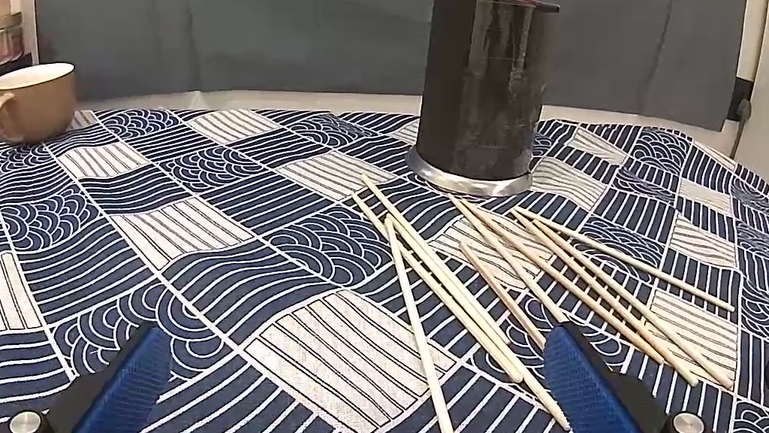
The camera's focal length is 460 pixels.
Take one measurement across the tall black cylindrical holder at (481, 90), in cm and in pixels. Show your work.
Real span ≈ 10.4 cm
Edges: (423, 83), (543, 104)
Span in pixels = √((543 - 423)² + (104 - 83)²) = 122 px
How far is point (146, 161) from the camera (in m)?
0.384
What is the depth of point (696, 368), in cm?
20.0
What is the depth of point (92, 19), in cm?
50.2
